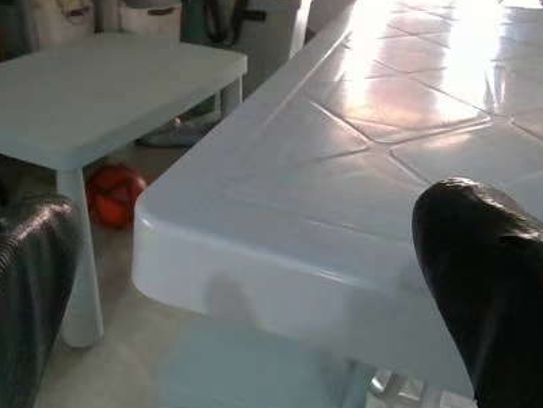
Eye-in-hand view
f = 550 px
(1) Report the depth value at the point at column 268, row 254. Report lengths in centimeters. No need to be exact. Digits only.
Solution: 24
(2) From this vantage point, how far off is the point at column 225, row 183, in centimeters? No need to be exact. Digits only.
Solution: 28
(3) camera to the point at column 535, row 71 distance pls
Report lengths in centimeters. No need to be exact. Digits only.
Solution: 54
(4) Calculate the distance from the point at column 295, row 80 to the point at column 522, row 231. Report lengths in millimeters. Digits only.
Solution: 378
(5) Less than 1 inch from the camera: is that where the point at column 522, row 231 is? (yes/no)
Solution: no
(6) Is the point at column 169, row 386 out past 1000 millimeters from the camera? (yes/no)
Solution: no
